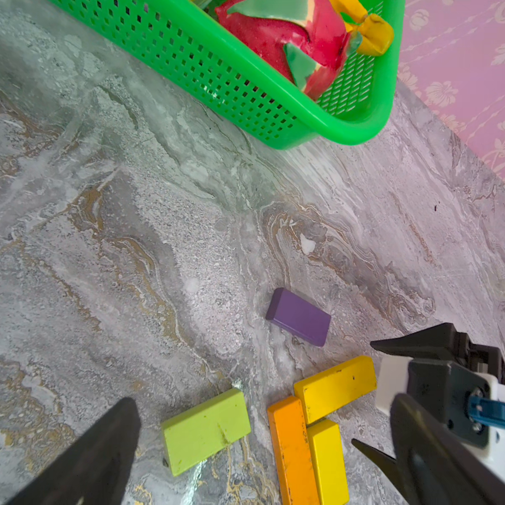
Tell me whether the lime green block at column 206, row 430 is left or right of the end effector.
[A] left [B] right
A

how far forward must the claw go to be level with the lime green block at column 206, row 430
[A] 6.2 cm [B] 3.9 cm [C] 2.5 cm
A

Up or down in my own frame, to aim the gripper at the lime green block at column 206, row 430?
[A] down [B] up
A

